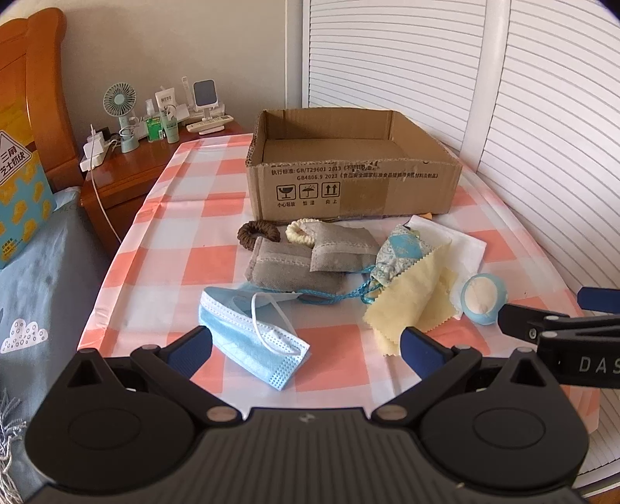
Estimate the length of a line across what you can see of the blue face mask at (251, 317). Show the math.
Physical size ≈ 8.5 cm
Opposite edges: (207, 287), (308, 356)
Size in the image = √((308 - 207)² + (356 - 287)²) = 122 px
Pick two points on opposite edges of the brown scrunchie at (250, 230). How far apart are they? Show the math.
Physical size ≈ 4.4 cm
Opposite edges: (238, 239), (276, 227)
Size in the image = √((276 - 238)² + (239 - 227)²) = 40 px
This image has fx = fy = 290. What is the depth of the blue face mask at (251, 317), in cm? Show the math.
Distance = focal length × physical size / size in the image = 290 × 8.5 / 122 = 20.2 cm
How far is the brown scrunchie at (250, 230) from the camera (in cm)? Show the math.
Distance = focal length × physical size / size in the image = 290 × 4.4 / 40 = 31.9 cm
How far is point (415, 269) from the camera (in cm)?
23.8
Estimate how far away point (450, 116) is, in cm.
53.3
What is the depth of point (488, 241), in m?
0.315
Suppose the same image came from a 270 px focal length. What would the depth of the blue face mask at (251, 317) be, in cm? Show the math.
Distance = focal length × physical size / size in the image = 270 × 8.5 / 122 = 18.8 cm
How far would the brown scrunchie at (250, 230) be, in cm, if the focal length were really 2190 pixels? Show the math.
Distance = focal length × physical size / size in the image = 2190 × 4.4 / 40 = 240.9 cm
